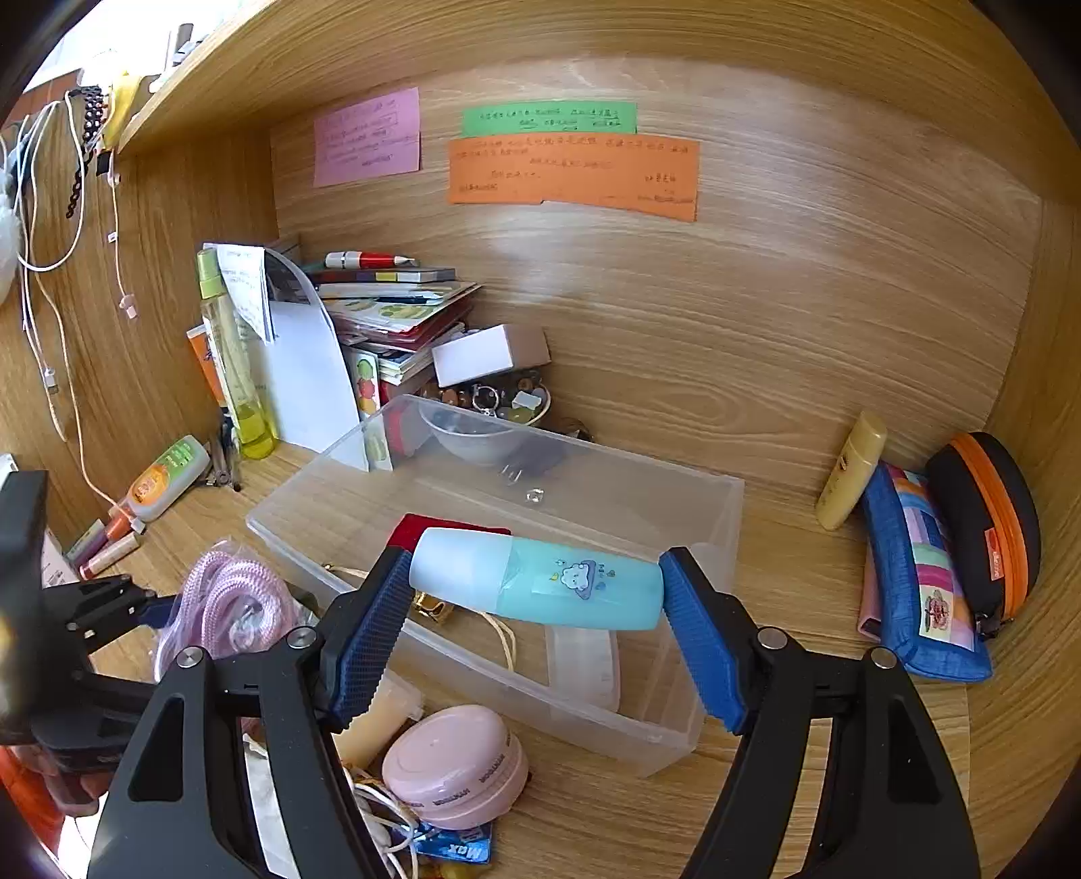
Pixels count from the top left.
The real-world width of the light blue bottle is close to two centimetres.
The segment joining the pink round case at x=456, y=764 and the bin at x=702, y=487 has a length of twenty centimetres.
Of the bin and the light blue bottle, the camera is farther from the bin.
